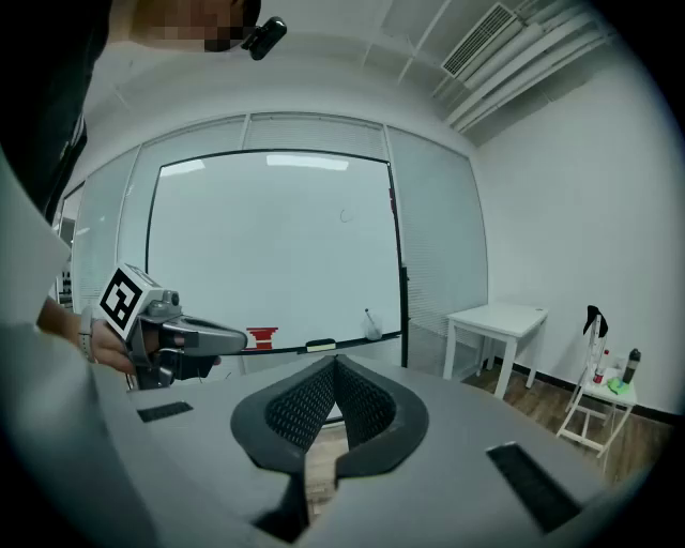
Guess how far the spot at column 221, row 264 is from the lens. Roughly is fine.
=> 56 cm
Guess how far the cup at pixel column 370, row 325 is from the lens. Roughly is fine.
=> 68 cm
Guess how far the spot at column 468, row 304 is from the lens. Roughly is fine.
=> 131 cm
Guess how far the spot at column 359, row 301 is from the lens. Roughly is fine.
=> 71 cm
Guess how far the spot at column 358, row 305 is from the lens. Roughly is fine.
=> 71 cm
